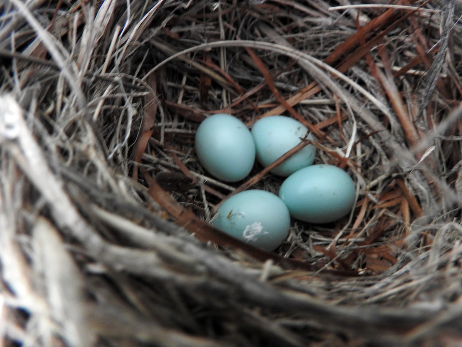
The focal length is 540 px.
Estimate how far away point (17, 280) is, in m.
0.095
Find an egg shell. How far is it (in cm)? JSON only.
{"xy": [318, 194], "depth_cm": 14.8}
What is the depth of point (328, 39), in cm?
16.3
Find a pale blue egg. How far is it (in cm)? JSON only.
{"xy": [255, 219], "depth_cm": 14.3}
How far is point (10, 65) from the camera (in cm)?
12.0
